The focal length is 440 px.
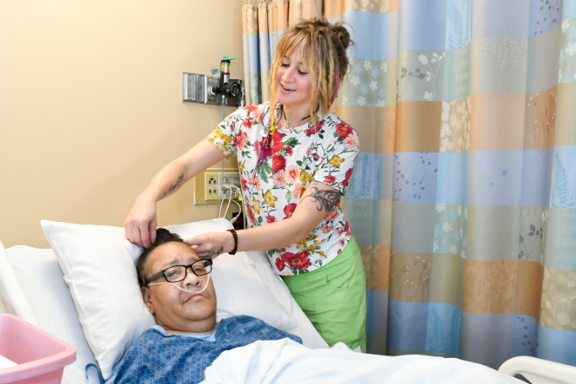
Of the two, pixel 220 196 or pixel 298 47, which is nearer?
pixel 298 47

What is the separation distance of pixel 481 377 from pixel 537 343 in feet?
2.31

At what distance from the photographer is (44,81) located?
1.63 metres

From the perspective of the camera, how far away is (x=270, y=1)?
2.17 metres

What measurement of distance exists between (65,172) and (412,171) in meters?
1.33

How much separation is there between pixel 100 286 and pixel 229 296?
404mm

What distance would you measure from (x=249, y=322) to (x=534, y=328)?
3.14 ft

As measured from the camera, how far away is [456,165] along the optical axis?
5.40ft

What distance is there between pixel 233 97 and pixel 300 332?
122 centimetres

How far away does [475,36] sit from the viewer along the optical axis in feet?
4.90

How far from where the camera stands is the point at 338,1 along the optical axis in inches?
77.2

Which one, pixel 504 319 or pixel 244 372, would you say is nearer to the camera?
pixel 244 372

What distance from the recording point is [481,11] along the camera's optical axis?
4.82 ft

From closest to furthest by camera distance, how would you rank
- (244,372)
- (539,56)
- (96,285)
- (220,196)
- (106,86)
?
(244,372)
(96,285)
(539,56)
(106,86)
(220,196)

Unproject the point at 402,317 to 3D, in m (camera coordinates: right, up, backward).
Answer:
(0.45, -0.50, -1.74)

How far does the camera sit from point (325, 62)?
1.44 metres

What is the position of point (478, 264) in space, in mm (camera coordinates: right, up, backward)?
(651, -248, -1506)

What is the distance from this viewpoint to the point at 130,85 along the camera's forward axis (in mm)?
1835

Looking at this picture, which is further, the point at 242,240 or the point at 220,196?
the point at 220,196

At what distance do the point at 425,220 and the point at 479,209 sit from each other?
0.25 m

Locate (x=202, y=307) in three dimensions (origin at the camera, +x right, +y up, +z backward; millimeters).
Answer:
(-250, -337, -1282)

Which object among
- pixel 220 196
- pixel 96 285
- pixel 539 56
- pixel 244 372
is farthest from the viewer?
pixel 220 196

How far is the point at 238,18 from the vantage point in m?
2.20
